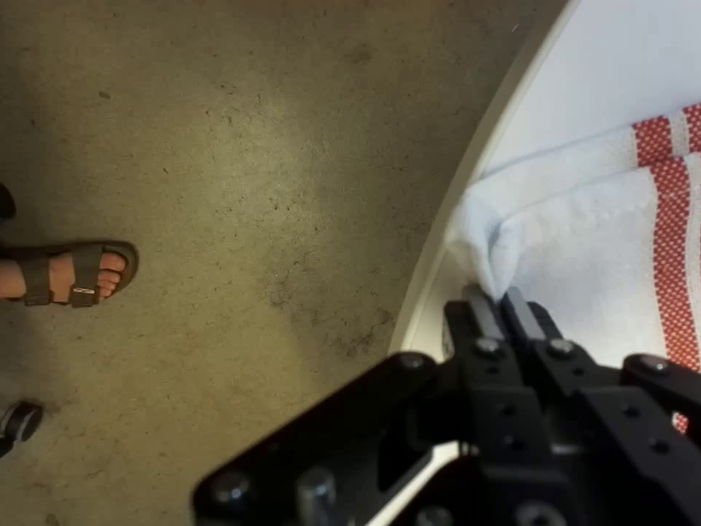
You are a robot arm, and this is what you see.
d_depth(point x=518, y=308, point x=476, y=405) (centimeters) ... 4.9
relative depth point x=683, y=156 wrt point x=504, y=346 (centimeters) ... 3.2
point-to-point distance point x=504, y=346–point x=476, y=405 (centimeters) ... 3.1
farther object (point x=460, y=255 | point x=70, y=481) ... point x=70, y=481
point x=107, y=410 distance from lens (centimeters) ... 109.6
